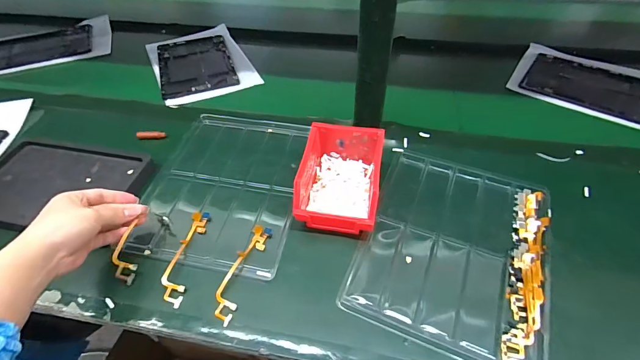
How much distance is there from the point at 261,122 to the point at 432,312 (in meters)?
0.42

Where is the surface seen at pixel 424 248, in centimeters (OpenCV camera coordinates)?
(13.4, 8.8, 43.5)

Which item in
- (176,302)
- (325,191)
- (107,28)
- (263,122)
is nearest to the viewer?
(176,302)

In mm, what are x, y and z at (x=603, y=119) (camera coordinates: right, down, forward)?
(532, -113, 636)

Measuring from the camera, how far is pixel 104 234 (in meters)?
0.42

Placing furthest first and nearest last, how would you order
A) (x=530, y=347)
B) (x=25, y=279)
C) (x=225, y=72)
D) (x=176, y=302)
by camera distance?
(x=225, y=72), (x=176, y=302), (x=530, y=347), (x=25, y=279)

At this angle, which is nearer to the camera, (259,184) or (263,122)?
(259,184)

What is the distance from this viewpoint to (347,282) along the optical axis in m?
0.41

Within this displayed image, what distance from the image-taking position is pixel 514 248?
420 mm

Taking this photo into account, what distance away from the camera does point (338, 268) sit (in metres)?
0.42

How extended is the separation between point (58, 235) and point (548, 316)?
53.2 centimetres

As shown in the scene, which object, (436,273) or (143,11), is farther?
(143,11)

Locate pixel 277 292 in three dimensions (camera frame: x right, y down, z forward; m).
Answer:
(-0.051, 0.135, 0.404)

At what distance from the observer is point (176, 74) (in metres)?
0.74

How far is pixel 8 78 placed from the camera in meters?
0.77

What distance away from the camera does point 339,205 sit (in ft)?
1.56

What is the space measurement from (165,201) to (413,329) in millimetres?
376

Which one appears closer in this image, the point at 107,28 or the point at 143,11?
the point at 107,28

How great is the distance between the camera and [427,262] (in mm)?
425

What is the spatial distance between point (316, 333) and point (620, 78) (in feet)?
2.67

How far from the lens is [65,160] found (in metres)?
0.55

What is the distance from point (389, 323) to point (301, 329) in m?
0.10

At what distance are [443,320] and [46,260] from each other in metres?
0.42
